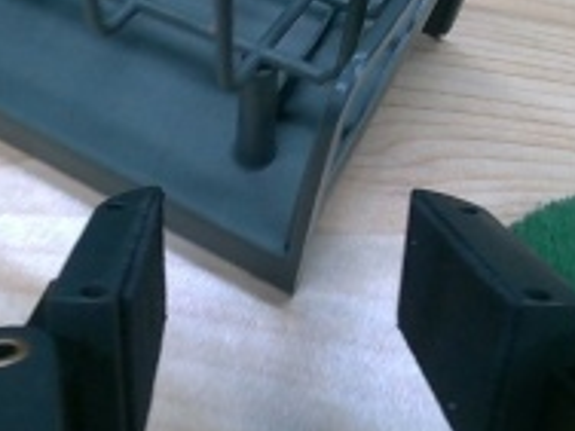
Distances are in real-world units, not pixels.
distance the point at (136, 120) to the point at (224, 172):
24 millimetres
farthest of the point at (515, 209) and the point at (518, 429):
the point at (515, 209)
which farther the point at (334, 108) or the point at (530, 383):
the point at (334, 108)
the point at (136, 29) camera range:
151 millimetres
camera depth of the point at (136, 120):
145 millimetres
the point at (224, 172) z distance from camera:
141 millimetres
the point at (136, 29) to the point at (518, 429) dist:
116 millimetres
